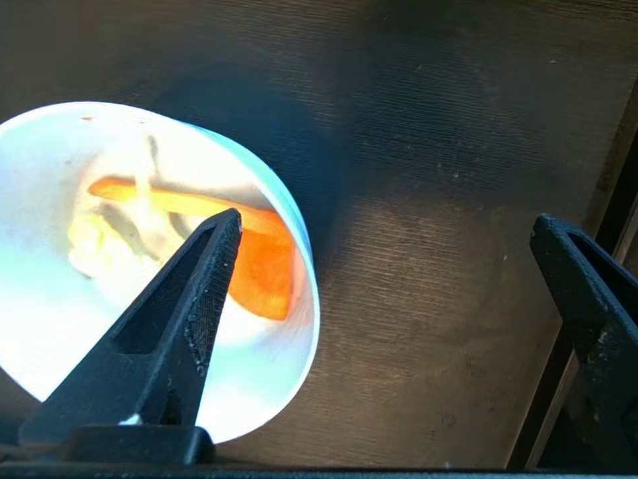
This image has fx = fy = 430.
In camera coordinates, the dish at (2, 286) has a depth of 16.1 cm.
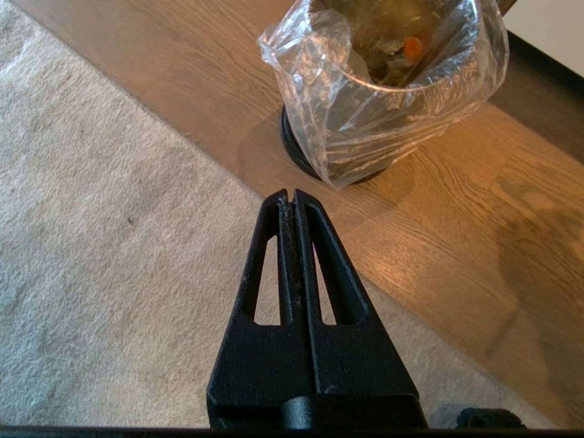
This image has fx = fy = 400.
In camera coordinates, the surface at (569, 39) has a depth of 66.8 cm.
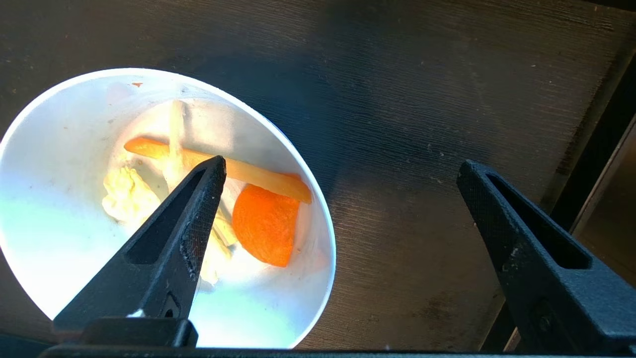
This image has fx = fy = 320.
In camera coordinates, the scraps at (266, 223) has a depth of 14.7 cm.
